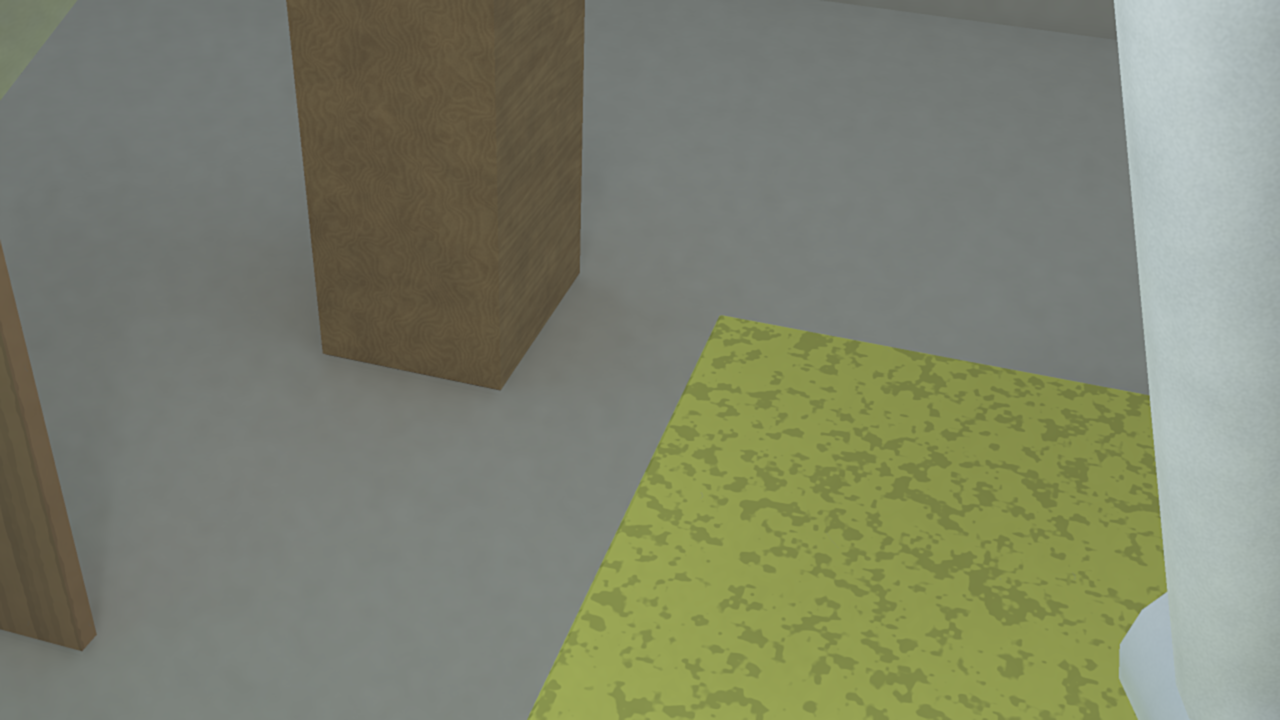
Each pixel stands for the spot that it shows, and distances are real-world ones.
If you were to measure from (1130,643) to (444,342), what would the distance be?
1.943m

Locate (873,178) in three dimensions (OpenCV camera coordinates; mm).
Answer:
(503, -391, 2987)

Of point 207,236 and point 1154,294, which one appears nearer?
point 1154,294

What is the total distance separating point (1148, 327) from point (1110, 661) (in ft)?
1.322

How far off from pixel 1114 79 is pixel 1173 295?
138.62 inches

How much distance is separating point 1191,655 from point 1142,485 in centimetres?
45.1

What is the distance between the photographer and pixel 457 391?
2.263 meters

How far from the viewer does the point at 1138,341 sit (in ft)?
8.127

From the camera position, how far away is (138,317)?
2.410 m

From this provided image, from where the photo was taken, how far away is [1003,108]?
3336mm

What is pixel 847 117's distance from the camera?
128.10 inches

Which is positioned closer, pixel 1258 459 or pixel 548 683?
pixel 1258 459

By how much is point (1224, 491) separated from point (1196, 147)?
7.7 cm

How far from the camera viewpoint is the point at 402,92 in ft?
6.631

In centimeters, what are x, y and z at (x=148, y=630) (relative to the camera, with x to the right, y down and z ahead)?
(-63.5, 35.0, 179.1)

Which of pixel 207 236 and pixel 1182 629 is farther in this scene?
pixel 207 236

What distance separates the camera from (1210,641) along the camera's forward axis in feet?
0.987

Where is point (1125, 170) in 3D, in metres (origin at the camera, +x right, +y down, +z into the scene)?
(1.077, -0.420, 3.072)

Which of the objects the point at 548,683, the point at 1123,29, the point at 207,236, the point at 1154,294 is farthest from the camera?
the point at 207,236

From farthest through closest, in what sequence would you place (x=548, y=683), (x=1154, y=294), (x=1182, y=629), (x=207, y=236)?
(x=207, y=236) > (x=548, y=683) > (x=1182, y=629) > (x=1154, y=294)

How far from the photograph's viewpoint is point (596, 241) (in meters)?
2.704

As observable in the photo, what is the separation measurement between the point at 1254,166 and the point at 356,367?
215.9 centimetres

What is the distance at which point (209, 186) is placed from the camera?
2.831 m
